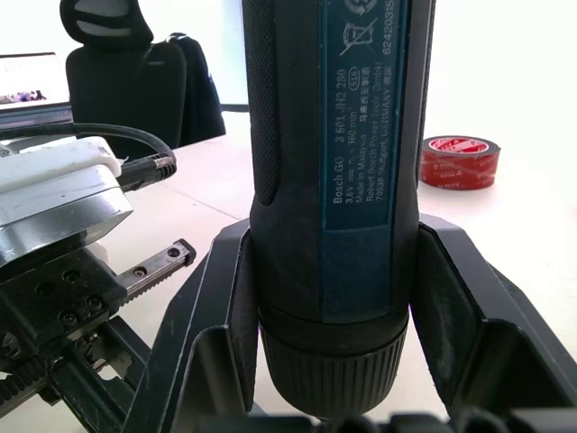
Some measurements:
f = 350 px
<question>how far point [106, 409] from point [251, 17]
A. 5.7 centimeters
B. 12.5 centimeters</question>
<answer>B.</answer>
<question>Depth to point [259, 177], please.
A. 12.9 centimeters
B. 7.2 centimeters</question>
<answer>B.</answer>
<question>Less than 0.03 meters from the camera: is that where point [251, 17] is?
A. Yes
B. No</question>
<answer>B.</answer>
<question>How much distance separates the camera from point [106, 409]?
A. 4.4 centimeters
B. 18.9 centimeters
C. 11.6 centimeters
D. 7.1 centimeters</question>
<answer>C.</answer>
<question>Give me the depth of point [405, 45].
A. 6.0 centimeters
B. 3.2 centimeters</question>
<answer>A.</answer>
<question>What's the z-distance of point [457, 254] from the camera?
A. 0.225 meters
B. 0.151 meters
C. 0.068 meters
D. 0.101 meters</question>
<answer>C.</answer>
